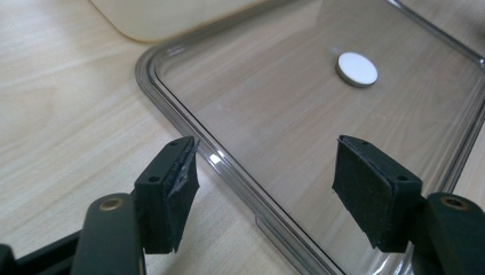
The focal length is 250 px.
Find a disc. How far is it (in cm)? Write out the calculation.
Position in the image: (357, 69)
Edges: (337, 57), (374, 82)
Apparent span = √((374 − 337)² + (82 − 57)²) = 45 px
Real span ≈ 3.7 cm
Depth = focal length × real span / apparent span = 250 × 3.7 / 45 = 20.6 cm
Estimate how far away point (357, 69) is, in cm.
21.1
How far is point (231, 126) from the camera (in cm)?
16.2
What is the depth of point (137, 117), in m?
0.151
